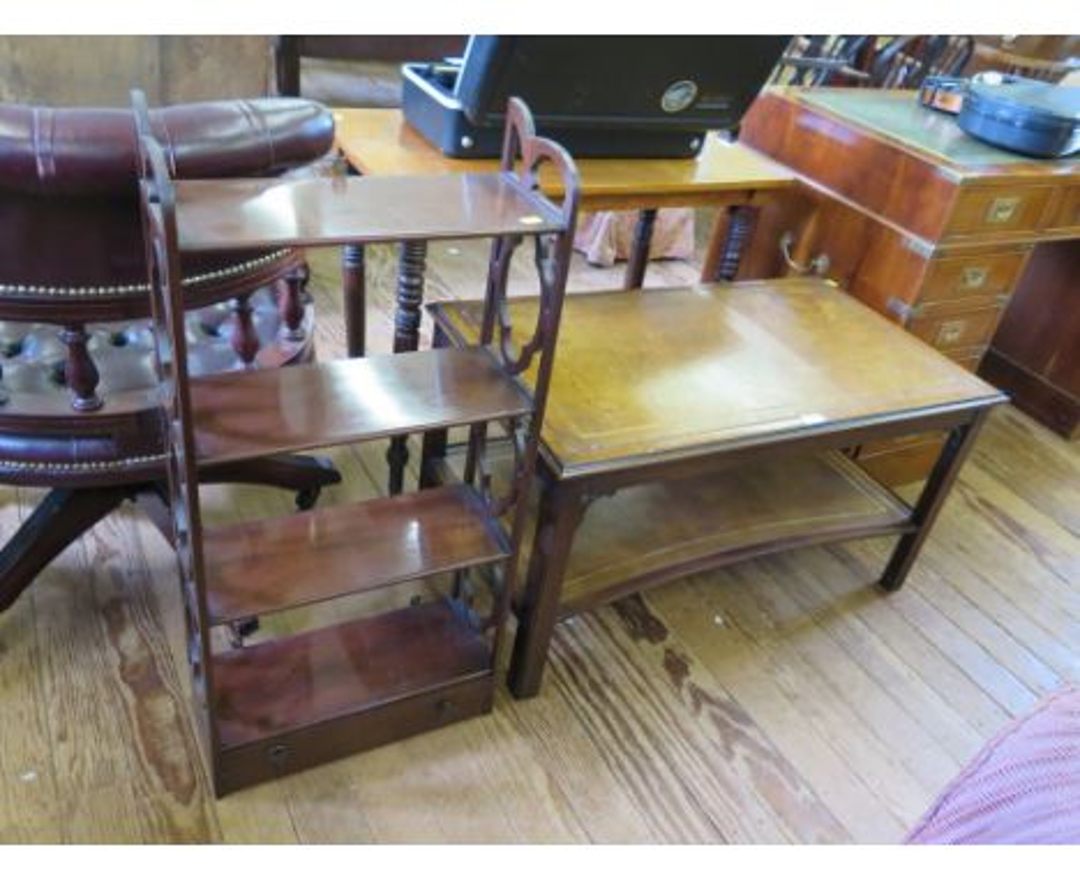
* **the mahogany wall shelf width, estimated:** 0.45 m.
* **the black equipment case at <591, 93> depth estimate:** 1.79 m.
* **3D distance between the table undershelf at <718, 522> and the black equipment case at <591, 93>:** 0.68 m.
